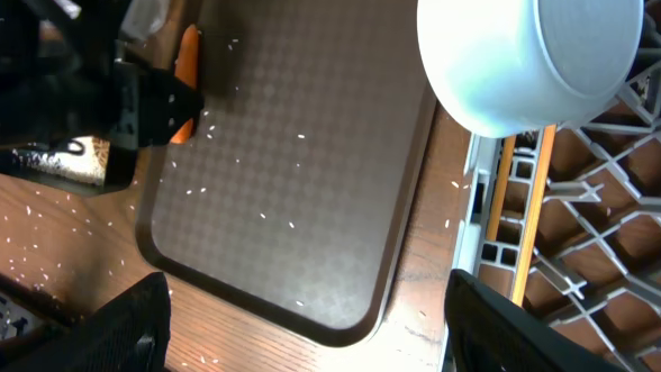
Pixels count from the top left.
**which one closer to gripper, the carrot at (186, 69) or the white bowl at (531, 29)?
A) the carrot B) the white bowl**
B

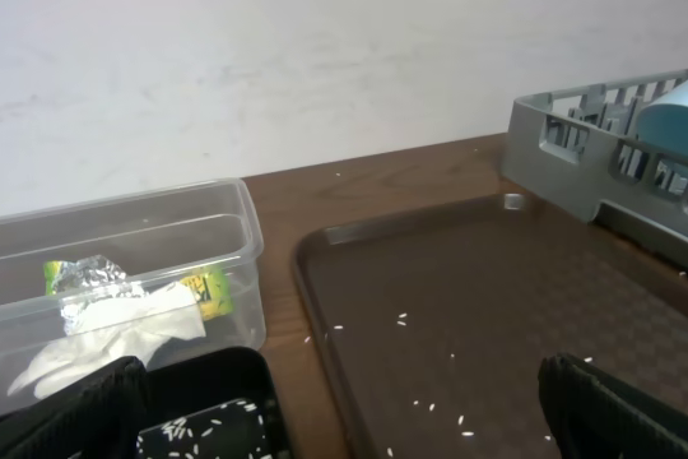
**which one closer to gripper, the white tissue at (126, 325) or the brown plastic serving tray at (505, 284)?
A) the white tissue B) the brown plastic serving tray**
A

